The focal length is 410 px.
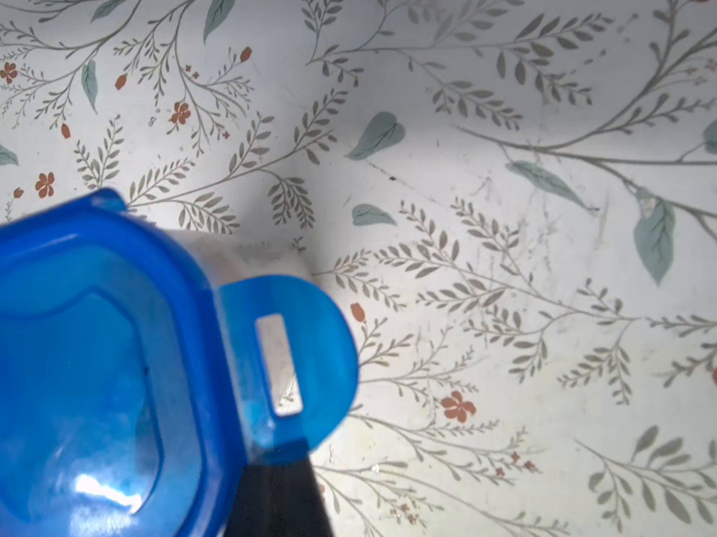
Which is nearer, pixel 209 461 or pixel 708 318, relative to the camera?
pixel 209 461

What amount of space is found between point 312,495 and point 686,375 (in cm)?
20.6

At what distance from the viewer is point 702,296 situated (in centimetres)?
21.6

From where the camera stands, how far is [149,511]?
0.089 meters

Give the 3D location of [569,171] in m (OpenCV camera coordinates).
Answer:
(0.098, -0.045, 0.216)

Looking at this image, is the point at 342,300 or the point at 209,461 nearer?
the point at 209,461

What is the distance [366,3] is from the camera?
0.217 meters

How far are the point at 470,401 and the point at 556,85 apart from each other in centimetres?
15.2

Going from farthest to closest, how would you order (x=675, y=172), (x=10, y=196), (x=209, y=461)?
1. (x=10, y=196)
2. (x=675, y=172)
3. (x=209, y=461)

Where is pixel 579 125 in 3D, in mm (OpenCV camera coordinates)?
(103, -65, 214)

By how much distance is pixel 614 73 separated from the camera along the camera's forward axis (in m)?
0.212

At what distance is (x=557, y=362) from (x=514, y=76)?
13.2 centimetres

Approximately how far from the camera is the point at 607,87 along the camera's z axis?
0.696ft

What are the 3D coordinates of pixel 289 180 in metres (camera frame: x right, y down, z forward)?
(-0.041, -0.047, 0.227)

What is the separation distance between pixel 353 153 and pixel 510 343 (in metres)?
0.120

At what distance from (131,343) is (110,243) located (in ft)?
0.073

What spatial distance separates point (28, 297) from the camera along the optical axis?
0.088 meters

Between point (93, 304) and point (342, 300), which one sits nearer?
point (93, 304)

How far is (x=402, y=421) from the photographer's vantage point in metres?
0.231

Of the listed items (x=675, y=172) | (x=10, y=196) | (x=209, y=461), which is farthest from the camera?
(x=10, y=196)

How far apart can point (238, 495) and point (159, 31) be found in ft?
0.834

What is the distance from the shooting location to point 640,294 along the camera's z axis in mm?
218

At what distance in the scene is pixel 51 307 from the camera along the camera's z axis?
8.9 cm
